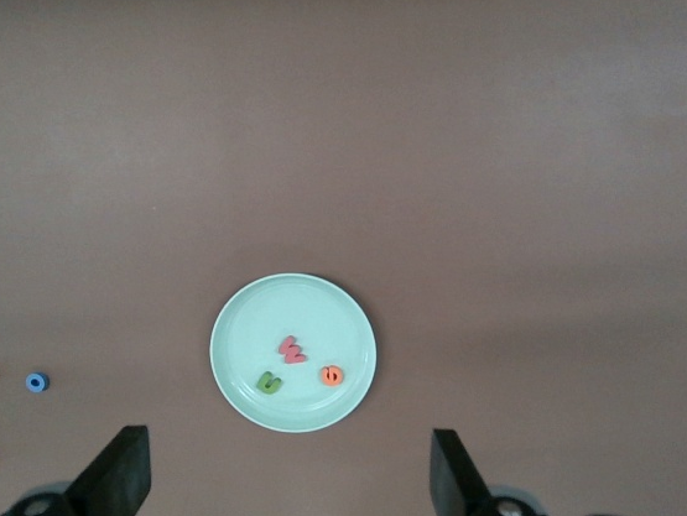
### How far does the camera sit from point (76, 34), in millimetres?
Around 539 millimetres.

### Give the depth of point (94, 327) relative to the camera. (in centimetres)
The depth is 59.1 centimetres.

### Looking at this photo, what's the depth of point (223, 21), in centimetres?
About 53.5 centimetres.

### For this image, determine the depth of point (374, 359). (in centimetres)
Maybe 56.5 centimetres.

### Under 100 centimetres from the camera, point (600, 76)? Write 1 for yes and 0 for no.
1

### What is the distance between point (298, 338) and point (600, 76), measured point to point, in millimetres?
Roughly 454 millimetres in a straight line.

